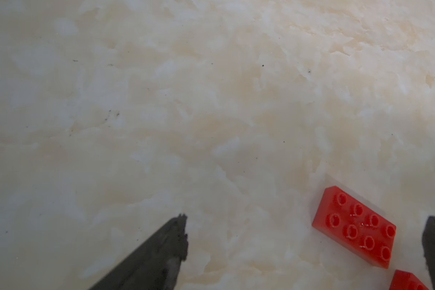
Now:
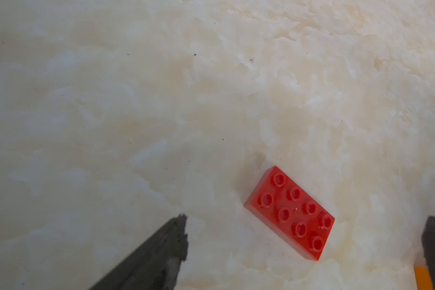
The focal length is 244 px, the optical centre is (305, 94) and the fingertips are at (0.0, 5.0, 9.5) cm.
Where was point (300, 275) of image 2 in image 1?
[349, 276]
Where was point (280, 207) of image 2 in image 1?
[330, 211]
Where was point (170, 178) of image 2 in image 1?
[241, 171]
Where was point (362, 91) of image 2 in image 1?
[413, 107]
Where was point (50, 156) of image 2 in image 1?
[157, 142]
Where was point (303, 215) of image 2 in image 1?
[352, 218]
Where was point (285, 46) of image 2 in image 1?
[340, 60]
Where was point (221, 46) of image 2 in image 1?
[284, 58]
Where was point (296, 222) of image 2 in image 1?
[347, 225]
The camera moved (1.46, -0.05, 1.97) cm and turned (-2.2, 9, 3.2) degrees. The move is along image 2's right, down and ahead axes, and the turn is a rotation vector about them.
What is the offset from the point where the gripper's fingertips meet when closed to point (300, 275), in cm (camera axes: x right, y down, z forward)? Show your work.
Match in image 1: (349, 276)
Lens distortion: small
Corrected for the turn = (349, 276) rotated by (2.2, -9, -3.2) degrees = (319, 257)
Disparity in x = 319 − 300 = 19 px
Pixels from centre = 319 − 305 = 14 px
Depth = (focal length × move right − pixels from centre × move ahead) ÷ disparity = (244 × 1.46 − 14 × 1.97) ÷ 19 = (356.24 − 27.58) ÷ 19 = 328.66 ÷ 19 = 17.3 cm
Right of the camera ≈ -0.4 cm
Down from the camera ≈ 12.0 cm
From the fingertips = (right, down, depth) − fingertips = (-0.4, 12.0, 17.3) − (0.0, 5.0, 9.5) = (-0.4, 7.0, 7.8) cm
If I closed now, would that point be between the fingertips? no
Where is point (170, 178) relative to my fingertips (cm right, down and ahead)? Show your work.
Match in image 1: (241, 171)
Lens distortion: small
Corrected for the turn = (241, 171) rotated by (2.2, -9, -3.2) degrees = (203, 169)
Disparity in x = 203 − 170 = 33 px
Pixels from centre = 203 − 305 = -102 px
Depth = (focal length × move right − pixels from centre × move ahead) ÷ disparity = (244 × 1.46 − (-102) × 1.97) ÷ 33 = (356.24 − (-200.94)) ÷ 33 = 557.18 ÷ 33 = 16.9 cm
Right of the camera ≈ -9.4 cm
Down from the camera ≈ 5.5 cm
From the fingertips = (right, down, depth) − fingertips = (-9.4, 5.5, 16.9) − (0.0, 5.0, 9.5) = (-9.4, 0.5, 7.4) cm
If I closed now, would that point be between the fingertips? no
